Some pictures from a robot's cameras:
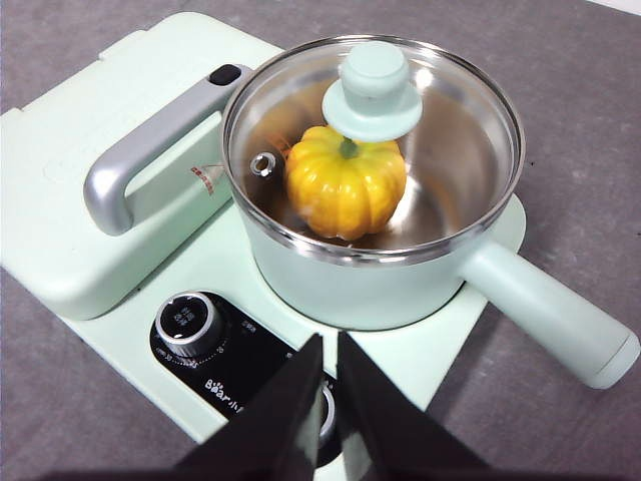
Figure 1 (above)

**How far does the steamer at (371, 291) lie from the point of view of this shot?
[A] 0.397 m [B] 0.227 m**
[B] 0.227 m

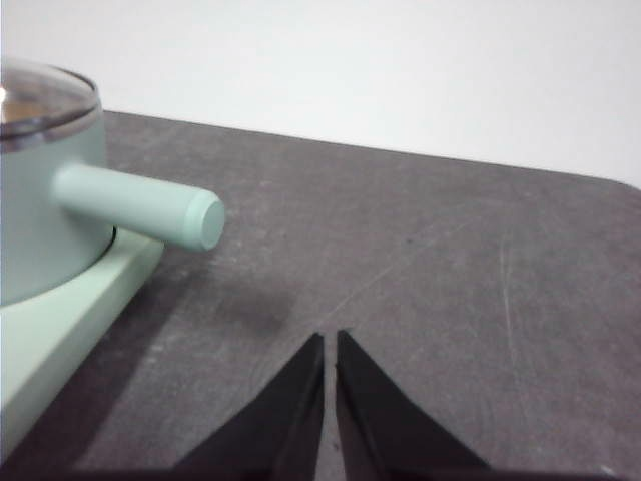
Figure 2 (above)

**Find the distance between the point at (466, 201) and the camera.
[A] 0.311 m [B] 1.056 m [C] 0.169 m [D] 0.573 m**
[D] 0.573 m

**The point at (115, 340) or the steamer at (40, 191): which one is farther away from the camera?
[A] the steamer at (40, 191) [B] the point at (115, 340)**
[B] the point at (115, 340)

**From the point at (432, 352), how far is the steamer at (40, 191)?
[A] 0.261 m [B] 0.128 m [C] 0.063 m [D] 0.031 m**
[A] 0.261 m

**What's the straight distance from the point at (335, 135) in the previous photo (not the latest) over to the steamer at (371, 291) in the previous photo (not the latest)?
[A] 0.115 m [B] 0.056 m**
[A] 0.115 m

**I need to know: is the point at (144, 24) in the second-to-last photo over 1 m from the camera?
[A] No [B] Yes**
[A] No

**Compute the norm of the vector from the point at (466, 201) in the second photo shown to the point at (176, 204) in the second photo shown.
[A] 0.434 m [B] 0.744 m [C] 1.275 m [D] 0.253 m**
[A] 0.434 m

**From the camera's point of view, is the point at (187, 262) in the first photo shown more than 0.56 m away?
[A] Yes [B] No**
[B] No

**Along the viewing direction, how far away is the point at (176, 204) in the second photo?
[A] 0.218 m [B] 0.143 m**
[A] 0.218 m

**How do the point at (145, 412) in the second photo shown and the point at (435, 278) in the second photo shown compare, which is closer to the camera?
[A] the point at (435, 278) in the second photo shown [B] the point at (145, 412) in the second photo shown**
[B] the point at (145, 412) in the second photo shown

